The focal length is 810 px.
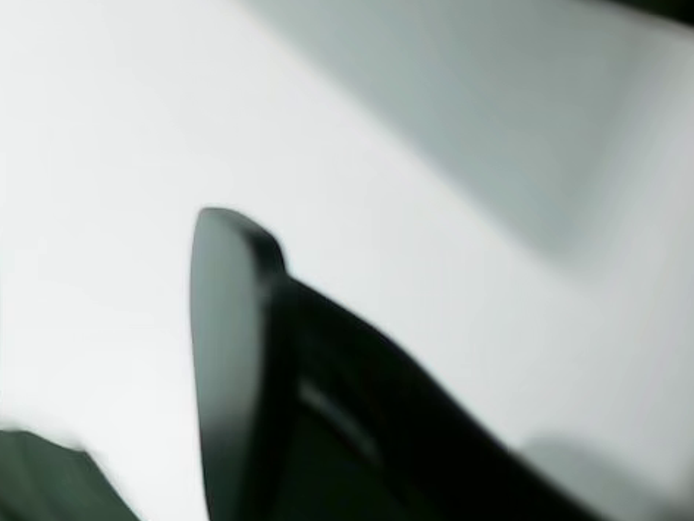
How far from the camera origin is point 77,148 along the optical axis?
0.304m

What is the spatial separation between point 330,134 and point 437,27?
49 mm

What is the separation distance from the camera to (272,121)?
0.955ft

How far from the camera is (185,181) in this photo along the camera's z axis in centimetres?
29.1

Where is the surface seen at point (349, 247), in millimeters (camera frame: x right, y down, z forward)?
(0, -4, 271)

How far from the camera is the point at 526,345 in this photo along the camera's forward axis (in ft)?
0.824

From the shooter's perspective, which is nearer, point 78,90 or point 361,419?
point 361,419

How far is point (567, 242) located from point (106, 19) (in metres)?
0.191

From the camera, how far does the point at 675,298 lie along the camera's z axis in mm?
250

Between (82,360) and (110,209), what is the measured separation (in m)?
0.059

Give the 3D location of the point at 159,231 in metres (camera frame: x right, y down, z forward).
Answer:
(-0.068, -0.011, 0.287)

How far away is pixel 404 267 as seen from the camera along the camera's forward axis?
26.6 cm

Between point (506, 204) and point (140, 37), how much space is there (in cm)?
15.2

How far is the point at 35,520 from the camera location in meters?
0.248

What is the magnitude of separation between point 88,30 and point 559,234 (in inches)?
7.59

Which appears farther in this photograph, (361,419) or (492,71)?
(492,71)

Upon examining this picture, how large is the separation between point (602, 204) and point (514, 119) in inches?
1.48

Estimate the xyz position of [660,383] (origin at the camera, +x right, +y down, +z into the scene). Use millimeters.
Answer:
(80, 34, 243)

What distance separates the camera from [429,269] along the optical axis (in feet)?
0.865

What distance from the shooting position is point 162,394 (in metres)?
0.270

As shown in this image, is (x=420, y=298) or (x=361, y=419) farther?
(x=420, y=298)
